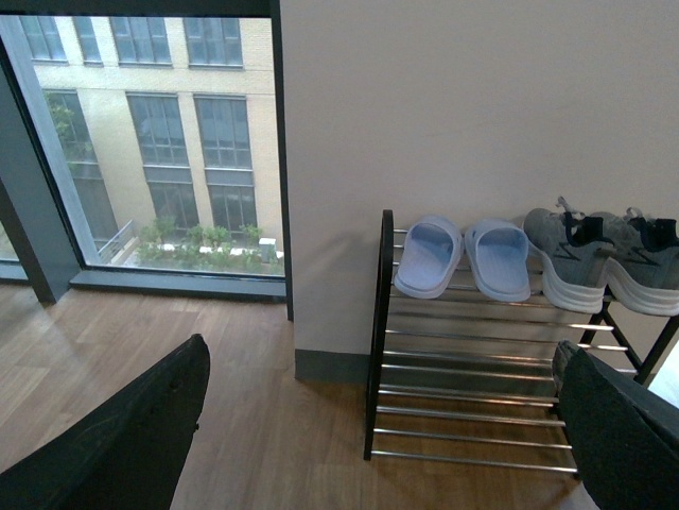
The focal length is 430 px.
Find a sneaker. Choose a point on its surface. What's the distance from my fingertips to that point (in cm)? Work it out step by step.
Where the fingertips would meet: at (376, 349), depth ≈ 10.2 cm
Sneaker: at (569, 241), depth ≈ 60.2 cm
Ahead = object depth - fingertip depth = 60.2 - 10.2 = 50.0 cm
Right of the fingertips ≈ 32.0 cm
Down from the fingertips ≈ -4.8 cm
Total distance = sqrt(ahead^2 + right^2 + down^2) = sqrt(50.0^2 + 32.0^2 + (-4.8)^2) = 59.6 cm
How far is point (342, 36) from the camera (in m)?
0.643
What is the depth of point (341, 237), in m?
0.836
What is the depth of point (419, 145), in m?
0.714
